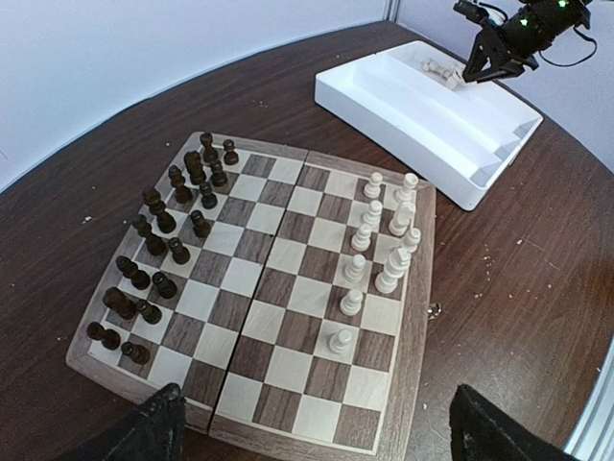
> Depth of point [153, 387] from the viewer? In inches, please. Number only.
8.2
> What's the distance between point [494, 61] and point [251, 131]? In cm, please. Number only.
33.5
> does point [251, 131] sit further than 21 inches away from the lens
Nope.
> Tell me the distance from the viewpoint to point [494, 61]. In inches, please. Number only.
13.2
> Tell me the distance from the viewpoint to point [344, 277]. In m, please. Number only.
0.267
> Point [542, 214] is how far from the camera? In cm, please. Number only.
35.8
